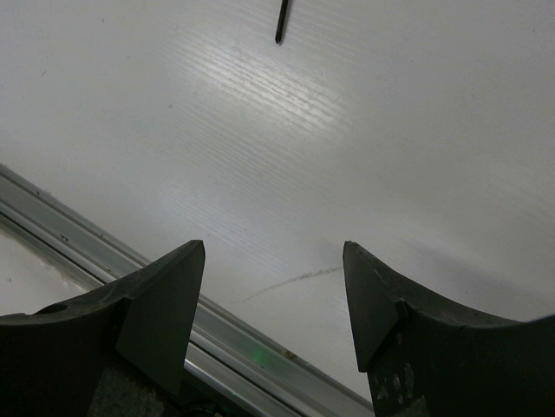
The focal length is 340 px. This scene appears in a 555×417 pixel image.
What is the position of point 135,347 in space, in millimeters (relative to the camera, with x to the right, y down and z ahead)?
(-37, 35, 83)

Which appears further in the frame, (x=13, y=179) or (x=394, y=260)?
(x=13, y=179)

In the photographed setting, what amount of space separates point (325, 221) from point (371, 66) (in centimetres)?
11.5

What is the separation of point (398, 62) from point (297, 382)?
270mm

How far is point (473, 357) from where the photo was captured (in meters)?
0.050

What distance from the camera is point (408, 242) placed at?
0.243 m

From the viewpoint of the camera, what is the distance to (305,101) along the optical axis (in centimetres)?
25.2

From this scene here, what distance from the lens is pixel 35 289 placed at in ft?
1.159

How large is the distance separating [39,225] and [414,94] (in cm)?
38.0

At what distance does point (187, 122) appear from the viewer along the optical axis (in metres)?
0.283

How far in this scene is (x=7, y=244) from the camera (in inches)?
14.14

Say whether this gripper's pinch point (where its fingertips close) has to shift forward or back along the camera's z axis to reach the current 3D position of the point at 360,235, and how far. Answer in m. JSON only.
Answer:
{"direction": "forward", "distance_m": 0.103}

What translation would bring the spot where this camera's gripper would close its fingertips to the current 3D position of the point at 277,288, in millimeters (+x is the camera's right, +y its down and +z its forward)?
(0, 48, 129)

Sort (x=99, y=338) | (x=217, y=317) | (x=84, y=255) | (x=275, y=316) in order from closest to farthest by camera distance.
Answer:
(x=99, y=338), (x=275, y=316), (x=217, y=317), (x=84, y=255)

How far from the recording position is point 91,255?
33.9 centimetres

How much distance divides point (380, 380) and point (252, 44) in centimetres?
24.4

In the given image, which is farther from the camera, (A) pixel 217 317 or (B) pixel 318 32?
(A) pixel 217 317

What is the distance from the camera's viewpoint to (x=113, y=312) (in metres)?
0.074

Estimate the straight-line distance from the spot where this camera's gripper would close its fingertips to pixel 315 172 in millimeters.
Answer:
119

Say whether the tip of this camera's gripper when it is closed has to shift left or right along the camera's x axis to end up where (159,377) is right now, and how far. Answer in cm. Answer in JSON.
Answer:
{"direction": "left", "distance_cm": 3.1}

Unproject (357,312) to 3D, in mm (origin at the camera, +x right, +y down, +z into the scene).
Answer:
(25, 37, 118)

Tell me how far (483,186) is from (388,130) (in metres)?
0.073

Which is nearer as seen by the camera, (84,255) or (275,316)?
(275,316)

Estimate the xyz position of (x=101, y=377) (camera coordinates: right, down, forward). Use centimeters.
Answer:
(-3.7, 3.5, 6.8)

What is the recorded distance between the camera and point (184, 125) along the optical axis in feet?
0.933

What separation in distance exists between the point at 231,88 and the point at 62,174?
7.82 inches

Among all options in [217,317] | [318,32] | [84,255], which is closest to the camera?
[318,32]
